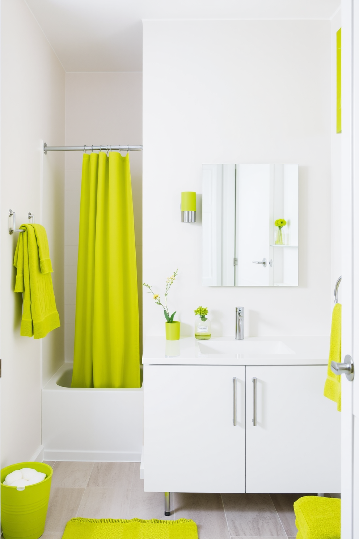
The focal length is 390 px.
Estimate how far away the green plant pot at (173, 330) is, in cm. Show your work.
Edges: (173, 320), (173, 340)
True span ~ 10.8 cm
Span in the image = 340 - 320 = 20 px
Depth = focal length * true span / span in the image = 390 * 10.8 / 20 = 210.6 cm
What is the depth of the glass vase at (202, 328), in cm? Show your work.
Edges: (199, 317), (199, 339)
True span ~ 12.5 cm
Span in the image = 339 - 317 = 22 px
Depth = focal length * true span / span in the image = 390 * 12.5 / 22 = 221.6 cm
